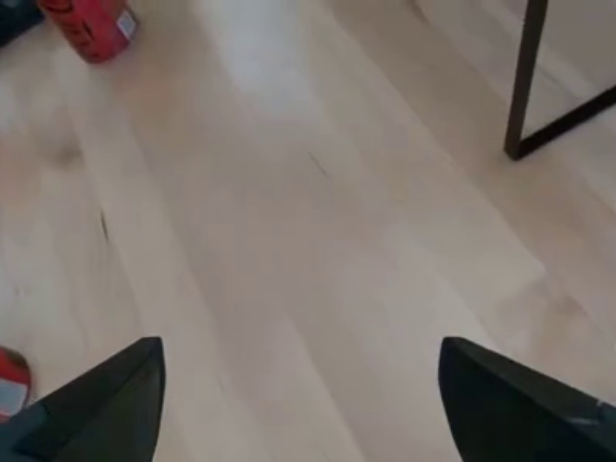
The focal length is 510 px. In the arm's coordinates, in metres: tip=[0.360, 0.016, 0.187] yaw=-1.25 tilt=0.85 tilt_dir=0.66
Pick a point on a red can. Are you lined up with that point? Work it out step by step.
Red can: at (88, 25)
Where the gripper would land if it went straight down: (406, 454)
Gap right in the image ≈ -0.211 m
Gap up in the image ≈ 0.344 m
Image right, in the arm's axes = (cos(yaw), sin(yaw)) = (cos(-1.25), sin(-1.25)) = (0.315, -0.949)
Image up, in the arm's axes = (-sin(yaw), cos(yaw)) = (0.949, 0.315)
Move = gap right * image right + gap up * image up = -0.211 * (0.315, -0.949) + 0.344 * (0.949, 0.315) = (0.260, 0.309) m
New position = tip + move = (0.360, 0.016) + (0.260, 0.309) = (0.620, 0.325) m
Length of the move = sqrt(0.260^2 + 0.309^2) = 0.404 m
Lined up (within 0.02 m)? 0.404 >= 0.02, so no
